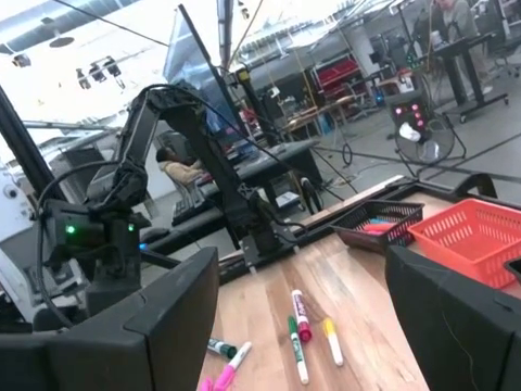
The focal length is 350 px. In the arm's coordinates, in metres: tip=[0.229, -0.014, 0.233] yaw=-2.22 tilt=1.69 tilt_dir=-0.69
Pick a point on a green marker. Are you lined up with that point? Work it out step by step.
Green marker: pixel (302, 368)
Going straight down, the gripper lands: below the image
Error right in the image ≈ -0.064 m
Error up in the image ≈ 0.266 m
Image right, in the arm's axes = (cos(yaw), sin(yaw)) = (cos(-2.22), sin(-2.22)) = (-0.605, -0.797)
Image up, in the arm's axes = (-sin(yaw), cos(yaw)) = (0.797, -0.605)
Move = error right × image right + error up × image up = -0.064 × (-0.605, -0.797) + 0.266 × (0.797, -0.605) = (0.251, -0.110) m
New position = tip + move = (0.229, -0.014) + (0.251, -0.110) = (0.480, -0.124) m
Distance to move = √(0.251² + (-0.110)²) = 0.274 m
Lined up (within 0.02 m)? 0.274 ≥ 0.02, so no
